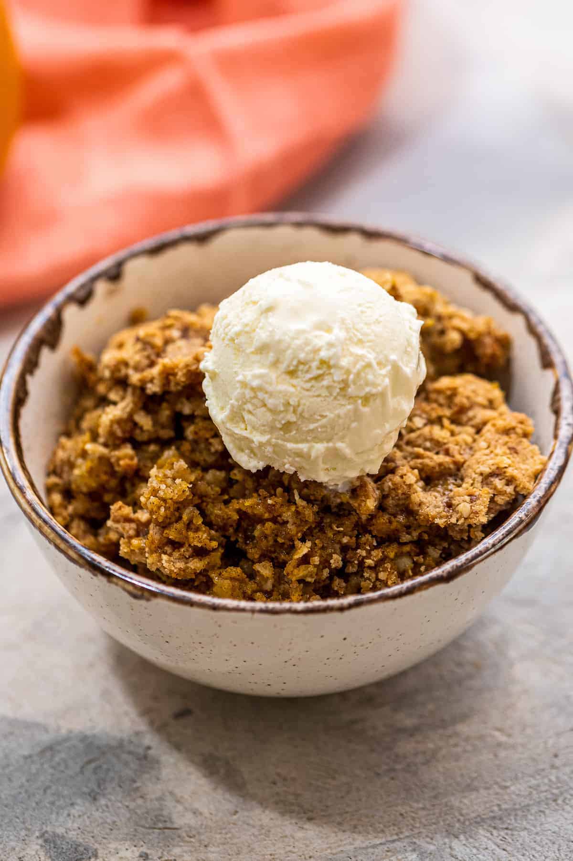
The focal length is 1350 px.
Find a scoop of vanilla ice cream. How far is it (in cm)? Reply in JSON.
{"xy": [313, 372], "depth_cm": 29.3}
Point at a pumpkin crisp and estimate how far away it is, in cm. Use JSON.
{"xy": [267, 514], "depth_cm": 30.0}
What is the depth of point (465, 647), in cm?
34.7
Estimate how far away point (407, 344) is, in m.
0.303
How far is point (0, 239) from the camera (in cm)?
44.4
